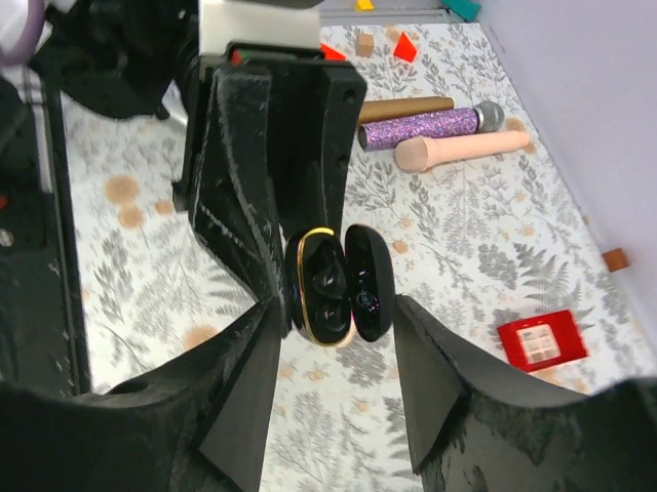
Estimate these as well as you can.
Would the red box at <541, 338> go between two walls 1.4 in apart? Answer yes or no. no
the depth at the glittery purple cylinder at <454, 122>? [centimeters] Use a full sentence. In camera coordinates, the glittery purple cylinder at <454, 122> has a depth of 66.0 cm.
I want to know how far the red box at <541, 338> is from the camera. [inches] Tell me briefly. The red box at <541, 338> sits 23.1 in from the camera.
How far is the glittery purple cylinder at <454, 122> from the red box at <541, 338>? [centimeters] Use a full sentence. The actual distance between the glittery purple cylinder at <454, 122> and the red box at <541, 338> is close to 33.2 cm.
